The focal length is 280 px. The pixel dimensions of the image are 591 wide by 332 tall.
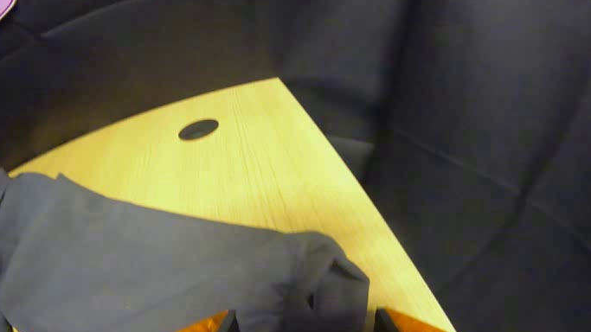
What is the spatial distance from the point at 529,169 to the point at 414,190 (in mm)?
205

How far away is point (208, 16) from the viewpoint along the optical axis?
32.7 cm

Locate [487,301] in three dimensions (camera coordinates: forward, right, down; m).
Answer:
(0.369, 0.365, 0.274)

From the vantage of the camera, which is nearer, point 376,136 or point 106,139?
point 106,139

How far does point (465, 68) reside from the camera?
296mm

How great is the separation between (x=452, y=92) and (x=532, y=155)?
0.145 metres

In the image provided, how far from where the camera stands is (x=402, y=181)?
0.453 metres

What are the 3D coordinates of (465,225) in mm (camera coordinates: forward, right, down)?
(380, 276, 101)

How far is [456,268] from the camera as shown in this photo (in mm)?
415

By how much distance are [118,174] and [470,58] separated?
45.9 centimetres

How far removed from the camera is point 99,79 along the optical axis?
0.332 meters

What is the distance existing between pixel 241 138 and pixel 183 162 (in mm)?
69

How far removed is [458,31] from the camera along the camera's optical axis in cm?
28.0

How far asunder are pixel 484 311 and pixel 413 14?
1.996ft

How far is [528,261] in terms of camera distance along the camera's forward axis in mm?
297

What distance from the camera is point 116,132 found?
1.191 feet

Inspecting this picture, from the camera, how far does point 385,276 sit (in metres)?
0.152

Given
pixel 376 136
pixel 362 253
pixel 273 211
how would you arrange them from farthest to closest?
pixel 376 136 > pixel 273 211 > pixel 362 253

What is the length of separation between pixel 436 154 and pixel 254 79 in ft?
1.036

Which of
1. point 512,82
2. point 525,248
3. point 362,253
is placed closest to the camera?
point 362,253

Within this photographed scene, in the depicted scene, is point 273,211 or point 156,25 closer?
point 273,211

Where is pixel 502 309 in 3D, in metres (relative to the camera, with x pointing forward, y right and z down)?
(0.343, 0.390, 0.286)

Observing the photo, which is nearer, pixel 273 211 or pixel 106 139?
pixel 273 211
